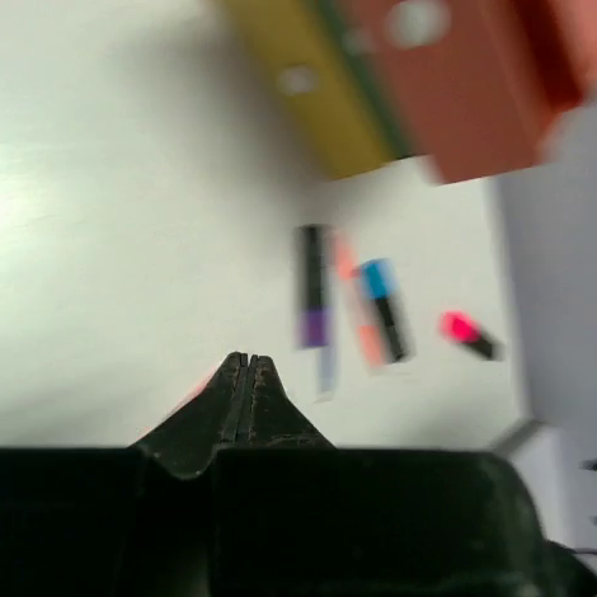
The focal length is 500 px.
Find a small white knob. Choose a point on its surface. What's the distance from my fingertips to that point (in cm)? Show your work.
Where the fingertips would meet: at (250, 365), depth ≈ 14.9 cm
Small white knob: at (414, 22), depth ≈ 24.4 cm
Ahead = object depth − fingertip depth = 24.4 − 14.9 = 9.5 cm
Right of the fingertips ≈ 7.7 cm
Down from the fingertips ≈ -15.9 cm
Straight-line distance = √(ahead² + right² + down²) = √(9.5² + 7.7² + (-15.9)²) = 20.1 cm
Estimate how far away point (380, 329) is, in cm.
48.7
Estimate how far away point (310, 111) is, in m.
0.41
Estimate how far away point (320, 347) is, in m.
0.44
